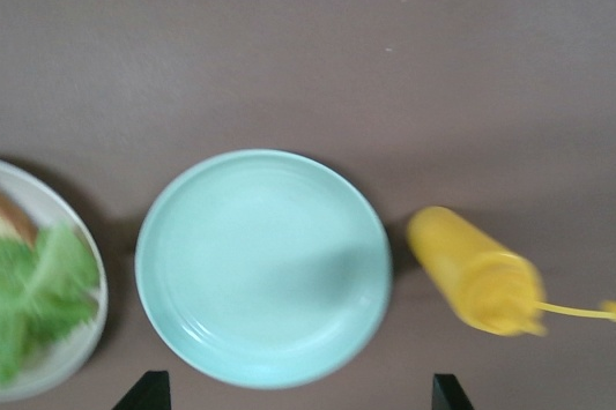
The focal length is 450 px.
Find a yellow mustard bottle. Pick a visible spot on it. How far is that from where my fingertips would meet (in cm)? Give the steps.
Where the fingertips would meet: at (306, 384), depth ≈ 16.4 cm
Yellow mustard bottle: at (490, 285), depth ≈ 23.9 cm
Forward = object depth - fingertip depth = 23.9 - 16.4 = 7.5 cm
Right of the fingertips ≈ 9.4 cm
Down from the fingertips ≈ -2.5 cm
Distance = √(forward² + right² + down²) = √(7.5² + 9.4² + (-2.5)²) = 12.3 cm
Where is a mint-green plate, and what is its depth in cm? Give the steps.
Position in the image: (265, 265)
Edge pixels: (136, 269), (391, 269)
Span in the image = 391 - 136 = 255 px
Physical span ≈ 19.9 cm
Distance = focal length · physical span / span in the image = 450 · 19.9 / 255 = 35.1 cm
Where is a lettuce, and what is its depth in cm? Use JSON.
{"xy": [26, 295], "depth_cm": 32.7}
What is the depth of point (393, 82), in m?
0.351
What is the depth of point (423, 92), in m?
0.354
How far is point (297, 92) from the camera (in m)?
0.348
